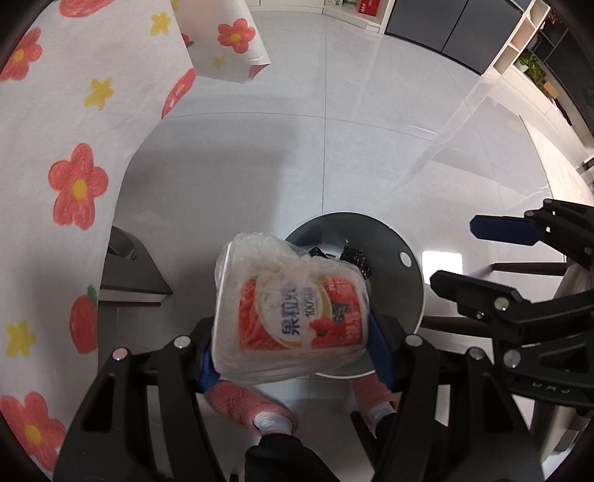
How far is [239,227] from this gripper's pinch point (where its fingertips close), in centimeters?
46.9

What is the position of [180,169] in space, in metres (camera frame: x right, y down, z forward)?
(-0.356, -0.217, 0.602)

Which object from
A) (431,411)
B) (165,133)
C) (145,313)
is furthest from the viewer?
(165,133)

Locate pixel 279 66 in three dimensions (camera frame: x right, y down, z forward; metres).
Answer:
(-0.076, -0.727, 0.740)

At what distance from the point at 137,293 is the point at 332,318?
0.462 metres

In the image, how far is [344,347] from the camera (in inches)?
3.48

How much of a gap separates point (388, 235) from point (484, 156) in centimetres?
90.2

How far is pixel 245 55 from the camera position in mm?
225

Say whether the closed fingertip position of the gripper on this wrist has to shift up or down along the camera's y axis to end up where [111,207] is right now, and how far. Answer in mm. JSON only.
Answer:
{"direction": "up", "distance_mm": 61}

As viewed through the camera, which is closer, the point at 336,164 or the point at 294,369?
the point at 294,369

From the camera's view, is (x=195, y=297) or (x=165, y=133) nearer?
(x=195, y=297)

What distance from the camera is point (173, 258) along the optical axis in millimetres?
541

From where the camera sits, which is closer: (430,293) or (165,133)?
(430,293)

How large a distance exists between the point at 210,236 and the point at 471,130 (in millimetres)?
1182

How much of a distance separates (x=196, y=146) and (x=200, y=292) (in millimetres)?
444

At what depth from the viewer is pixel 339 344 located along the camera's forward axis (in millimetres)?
88

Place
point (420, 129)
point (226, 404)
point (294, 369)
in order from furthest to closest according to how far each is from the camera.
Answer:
point (420, 129)
point (226, 404)
point (294, 369)

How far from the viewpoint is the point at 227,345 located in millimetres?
79

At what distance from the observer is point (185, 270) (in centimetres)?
53.6

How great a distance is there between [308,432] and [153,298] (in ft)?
1.761

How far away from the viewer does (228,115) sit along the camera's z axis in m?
0.658

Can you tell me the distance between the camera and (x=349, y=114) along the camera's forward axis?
0.686 metres

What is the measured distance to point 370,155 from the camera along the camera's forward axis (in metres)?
0.648

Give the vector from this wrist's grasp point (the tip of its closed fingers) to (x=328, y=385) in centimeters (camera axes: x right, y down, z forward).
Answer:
(7.9, 33.3, 36.4)

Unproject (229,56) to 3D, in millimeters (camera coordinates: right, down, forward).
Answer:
(-94, -252, 224)

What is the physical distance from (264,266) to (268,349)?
0.122 feet

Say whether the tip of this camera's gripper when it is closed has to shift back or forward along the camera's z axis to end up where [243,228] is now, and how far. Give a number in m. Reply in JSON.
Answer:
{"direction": "forward", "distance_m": 0.440}
